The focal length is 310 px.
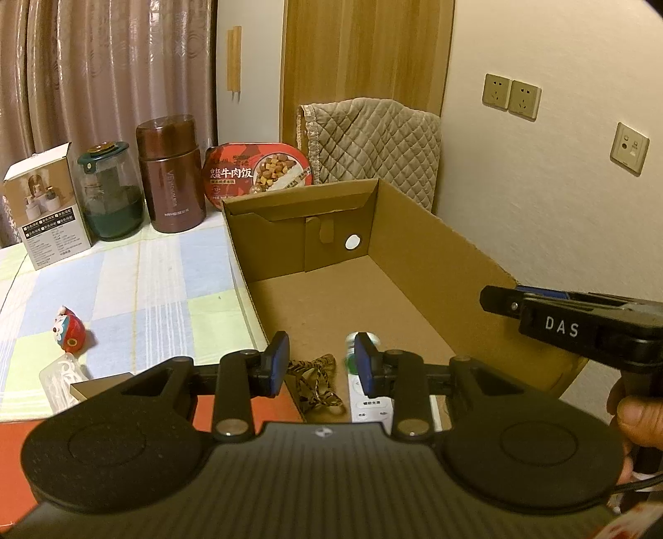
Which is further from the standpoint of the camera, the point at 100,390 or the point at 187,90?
the point at 187,90

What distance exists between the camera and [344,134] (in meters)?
0.65

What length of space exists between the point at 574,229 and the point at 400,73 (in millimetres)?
586

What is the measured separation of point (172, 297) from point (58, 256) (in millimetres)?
286

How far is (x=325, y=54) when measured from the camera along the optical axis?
0.57 meters

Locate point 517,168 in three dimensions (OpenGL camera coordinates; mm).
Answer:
(500, 247, -660)

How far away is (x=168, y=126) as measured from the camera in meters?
0.42

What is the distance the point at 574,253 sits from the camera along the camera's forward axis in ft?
1.86

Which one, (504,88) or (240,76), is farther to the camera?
(240,76)

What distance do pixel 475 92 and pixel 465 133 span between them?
5.09 inches

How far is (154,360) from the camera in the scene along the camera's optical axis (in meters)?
0.30

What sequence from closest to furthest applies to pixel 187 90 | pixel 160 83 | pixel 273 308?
pixel 273 308
pixel 160 83
pixel 187 90

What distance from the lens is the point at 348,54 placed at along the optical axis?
0.59m

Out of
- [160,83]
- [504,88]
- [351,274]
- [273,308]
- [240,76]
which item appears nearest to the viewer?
[273,308]

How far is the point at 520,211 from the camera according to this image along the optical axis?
0.69 metres

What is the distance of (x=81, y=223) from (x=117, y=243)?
8.4 cm

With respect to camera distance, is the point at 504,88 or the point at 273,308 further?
the point at 504,88

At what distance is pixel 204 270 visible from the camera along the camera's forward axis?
43.6 cm

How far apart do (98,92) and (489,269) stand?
1.50 m

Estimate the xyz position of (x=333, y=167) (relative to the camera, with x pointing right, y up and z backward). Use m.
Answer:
(0.022, 0.218, -0.675)

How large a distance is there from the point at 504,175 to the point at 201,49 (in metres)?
1.27

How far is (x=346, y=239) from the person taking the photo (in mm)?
448

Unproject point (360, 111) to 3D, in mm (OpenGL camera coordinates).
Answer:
(85, 349, -647)
